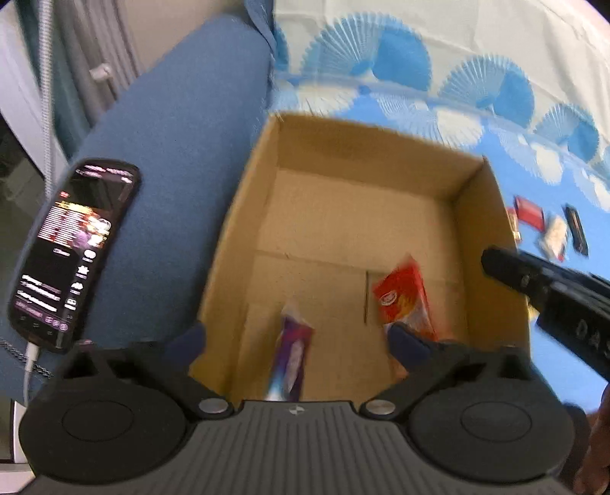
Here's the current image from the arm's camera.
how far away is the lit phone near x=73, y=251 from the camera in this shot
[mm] Approximately 165 mm
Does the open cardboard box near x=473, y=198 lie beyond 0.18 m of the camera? Yes
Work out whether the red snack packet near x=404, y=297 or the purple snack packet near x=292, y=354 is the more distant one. The red snack packet
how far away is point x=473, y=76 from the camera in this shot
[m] Approximately 0.44 m
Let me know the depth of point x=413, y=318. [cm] Approximately 28 cm
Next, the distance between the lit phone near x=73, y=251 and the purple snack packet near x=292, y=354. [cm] Approximately 21 cm
